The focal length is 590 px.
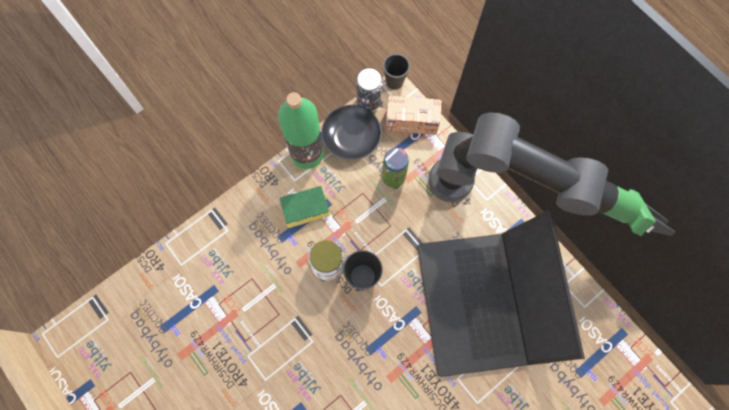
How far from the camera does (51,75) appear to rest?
2.422 metres

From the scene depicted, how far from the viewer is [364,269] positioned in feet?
4.738

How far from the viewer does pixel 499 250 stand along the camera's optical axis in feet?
4.759

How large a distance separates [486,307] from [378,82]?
61.1cm

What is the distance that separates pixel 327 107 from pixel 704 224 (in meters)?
1.417

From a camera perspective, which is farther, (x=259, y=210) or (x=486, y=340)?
(x=259, y=210)

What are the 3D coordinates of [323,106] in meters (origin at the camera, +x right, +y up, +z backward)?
(-0.167, 0.403, -2.387)

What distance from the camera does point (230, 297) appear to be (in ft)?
4.683

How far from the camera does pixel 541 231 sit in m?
1.313

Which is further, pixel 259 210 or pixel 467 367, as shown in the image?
pixel 259 210

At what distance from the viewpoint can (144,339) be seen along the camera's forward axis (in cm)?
139.8

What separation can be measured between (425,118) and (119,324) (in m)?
0.902

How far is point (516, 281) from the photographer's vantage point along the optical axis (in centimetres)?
140.7

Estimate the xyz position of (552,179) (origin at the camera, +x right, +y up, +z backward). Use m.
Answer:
(0.392, 0.054, -1.225)

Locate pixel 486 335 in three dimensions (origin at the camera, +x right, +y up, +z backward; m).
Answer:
(0.291, -0.310, -1.391)

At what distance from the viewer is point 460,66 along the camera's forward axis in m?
2.442

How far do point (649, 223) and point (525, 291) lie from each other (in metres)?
0.310

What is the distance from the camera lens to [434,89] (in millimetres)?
2410

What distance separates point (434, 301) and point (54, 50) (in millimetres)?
2003

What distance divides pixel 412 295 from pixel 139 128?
4.840 ft
